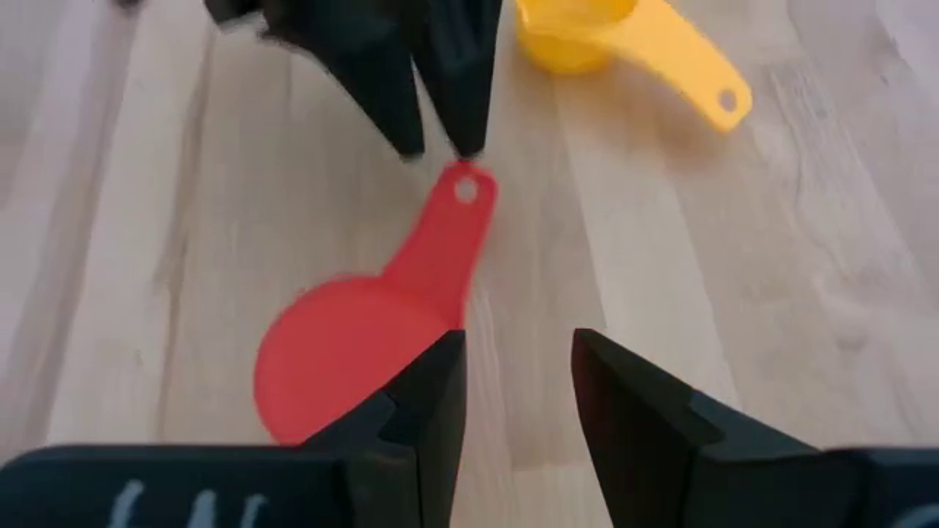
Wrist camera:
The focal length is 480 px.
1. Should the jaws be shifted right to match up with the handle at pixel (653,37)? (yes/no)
yes
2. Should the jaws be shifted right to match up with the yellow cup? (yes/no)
yes
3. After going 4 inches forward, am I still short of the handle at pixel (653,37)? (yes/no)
yes
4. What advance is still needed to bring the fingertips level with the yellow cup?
5.9 inches
